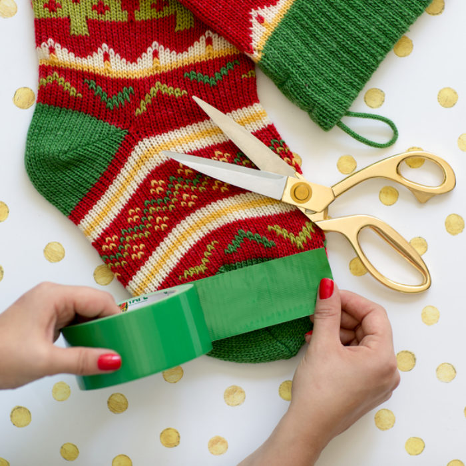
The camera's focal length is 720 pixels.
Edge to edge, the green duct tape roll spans 5.0 cm.
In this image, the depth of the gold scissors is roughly 55.4 cm.
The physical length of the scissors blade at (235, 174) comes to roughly 9.7 cm.
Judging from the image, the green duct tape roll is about 20.6 cm long.
